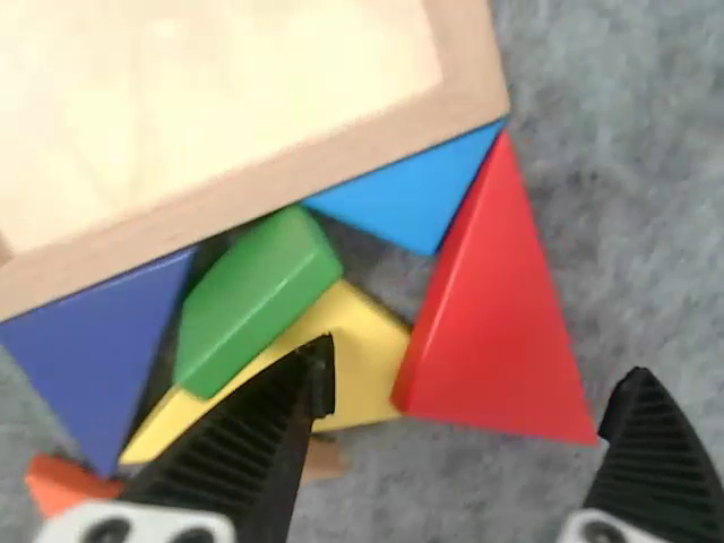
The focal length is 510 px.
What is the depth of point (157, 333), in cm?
11.8
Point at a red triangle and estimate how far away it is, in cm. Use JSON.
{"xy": [492, 307], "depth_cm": 12.2}
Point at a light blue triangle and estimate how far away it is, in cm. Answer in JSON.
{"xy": [410, 200], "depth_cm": 11.8}
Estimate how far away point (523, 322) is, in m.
0.125
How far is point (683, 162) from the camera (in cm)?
13.5
